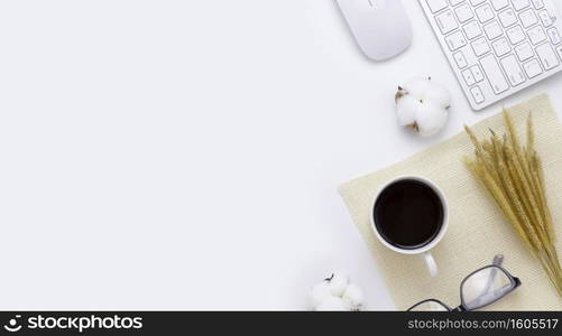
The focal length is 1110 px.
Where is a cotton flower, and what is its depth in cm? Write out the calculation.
Pixel: (422, 105)
Edge pixels: (410, 81), (436, 132)
Size in pixels = √((436 - 410)² + (132 - 81)²) = 57 px
Actual size ≈ 5.6 cm
Distance from the camera = focal length × actual size / size in pixels = 1110 × 5.6 / 57 = 109.1 cm
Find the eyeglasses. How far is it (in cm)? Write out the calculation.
Pixel: (477, 289)
Edge pixels: (408, 310), (512, 276)
Size in pixels = √((512 - 408)² + (310 - 276)²) = 109 px
Actual size ≈ 10.6 cm
Distance from the camera = focal length × actual size / size in pixels = 1110 × 10.6 / 109 = 107.9 cm
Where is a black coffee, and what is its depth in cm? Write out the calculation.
Pixel: (408, 214)
Edge pixels: (378, 197), (439, 231)
Size in pixels = √((439 - 378)² + (231 - 197)²) = 70 px
Actual size ≈ 6.6 cm
Distance from the camera = focal length × actual size / size in pixels = 1110 × 6.6 / 70 = 104.7 cm
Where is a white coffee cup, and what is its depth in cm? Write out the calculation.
Pixel: (427, 245)
Edge pixels: (401, 176), (433, 276)
Size in pixels = √((433 - 401)² + (276 - 176)²) = 105 px
Actual size ≈ 9.9 cm
Distance from the camera = focal length × actual size / size in pixels = 1110 × 9.9 / 105 = 104.7 cm
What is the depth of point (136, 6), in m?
1.094
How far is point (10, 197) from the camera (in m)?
1.109
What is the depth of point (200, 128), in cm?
109.6
